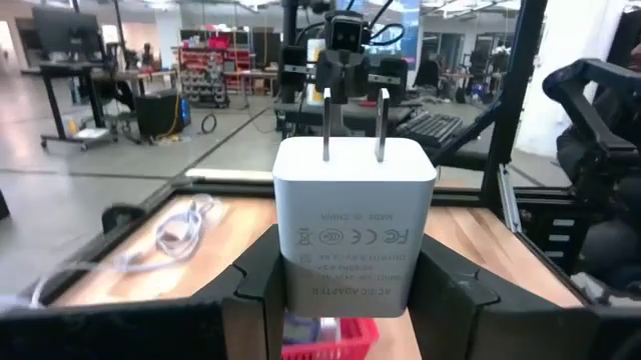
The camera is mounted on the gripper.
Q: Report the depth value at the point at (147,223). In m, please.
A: That's 0.608 m.
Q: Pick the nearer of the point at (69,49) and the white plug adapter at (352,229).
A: The white plug adapter at (352,229) sits closer.
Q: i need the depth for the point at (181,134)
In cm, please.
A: Approximately 422.3 cm.
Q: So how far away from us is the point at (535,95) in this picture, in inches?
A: It's 140.8 in away.
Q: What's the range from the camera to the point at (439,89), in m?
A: The depth is 4.420 m.
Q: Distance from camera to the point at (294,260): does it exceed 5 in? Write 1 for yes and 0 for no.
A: 0
